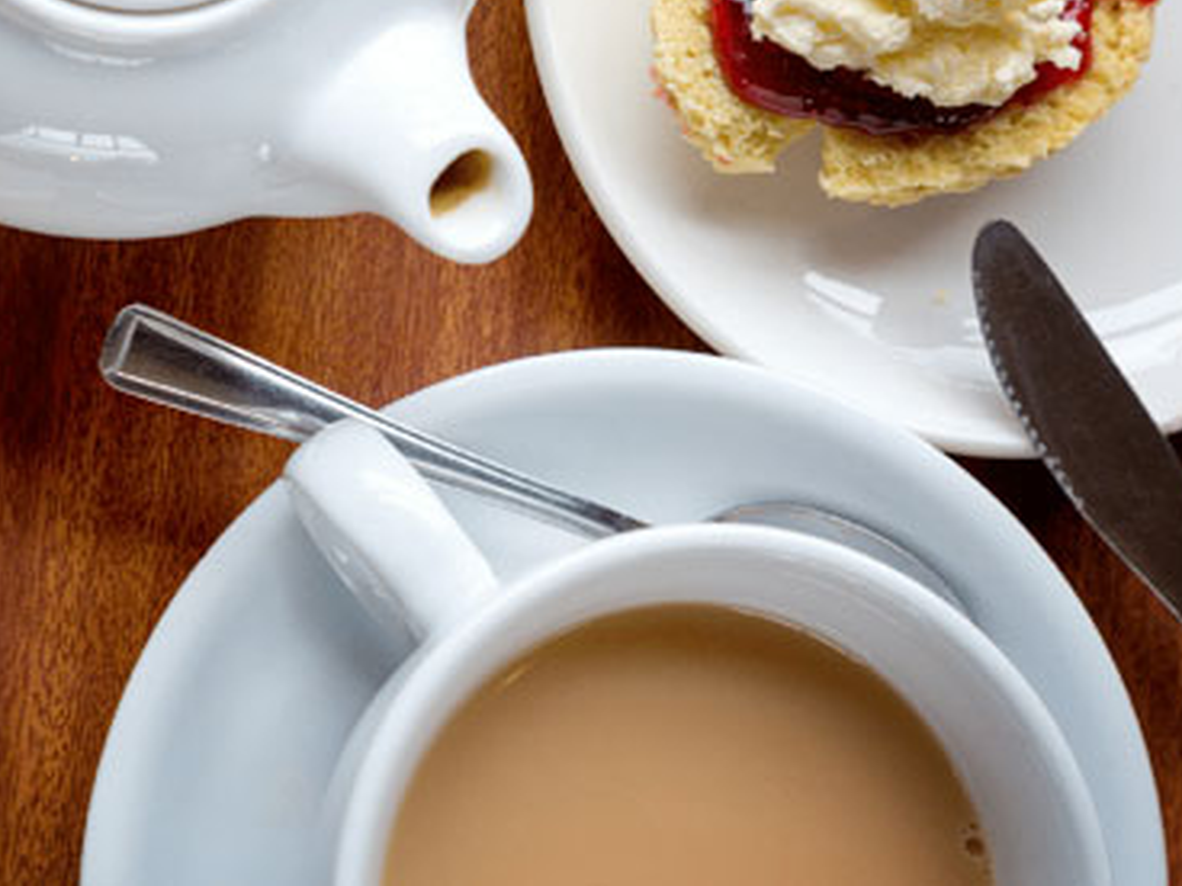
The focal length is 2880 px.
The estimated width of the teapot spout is 0.8 inches.
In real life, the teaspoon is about 5.1 inches long.
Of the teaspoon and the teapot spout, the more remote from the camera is the teaspoon.
